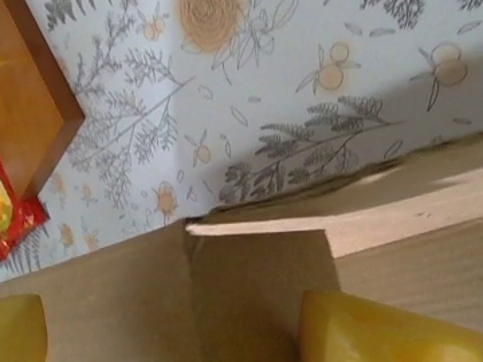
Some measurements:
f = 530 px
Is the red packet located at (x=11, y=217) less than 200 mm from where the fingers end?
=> No.
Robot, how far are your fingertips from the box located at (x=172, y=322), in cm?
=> About 0.5 cm.
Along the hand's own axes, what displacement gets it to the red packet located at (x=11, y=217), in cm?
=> 13.6 cm left; 20.5 cm down; 31.4 cm forward.
